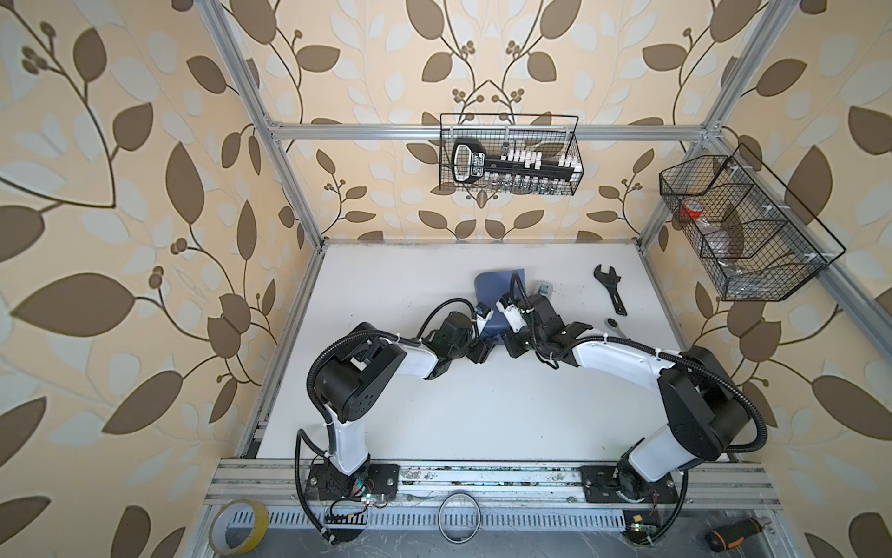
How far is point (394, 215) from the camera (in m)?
1.179
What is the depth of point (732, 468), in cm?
78.5
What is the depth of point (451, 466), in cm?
78.5
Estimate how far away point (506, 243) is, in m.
1.251
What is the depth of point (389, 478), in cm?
75.5
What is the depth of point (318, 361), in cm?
47.4
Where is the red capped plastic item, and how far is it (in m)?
(691, 206), 0.895 m
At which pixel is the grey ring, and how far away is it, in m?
(438, 514), 0.720 m
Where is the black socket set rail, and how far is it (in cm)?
(471, 162), 85.1 cm
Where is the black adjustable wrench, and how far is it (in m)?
(610, 279), 1.107 m
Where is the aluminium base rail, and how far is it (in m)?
(240, 495), 0.733 m
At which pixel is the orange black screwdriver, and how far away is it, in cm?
(722, 538), 66.5 cm
